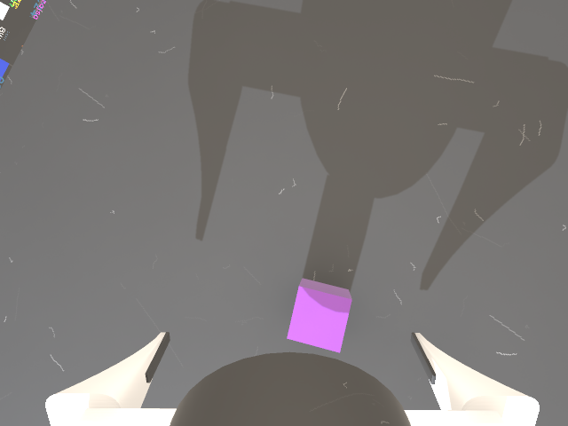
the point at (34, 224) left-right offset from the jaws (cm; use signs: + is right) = -14.0
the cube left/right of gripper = right
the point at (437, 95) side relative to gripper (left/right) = right
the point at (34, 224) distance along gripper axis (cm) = 4.6
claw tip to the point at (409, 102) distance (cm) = 12.6
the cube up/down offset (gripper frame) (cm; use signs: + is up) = 1.4
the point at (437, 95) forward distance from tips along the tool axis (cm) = 4.9
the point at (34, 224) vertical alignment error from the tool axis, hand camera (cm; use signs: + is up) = 3.6
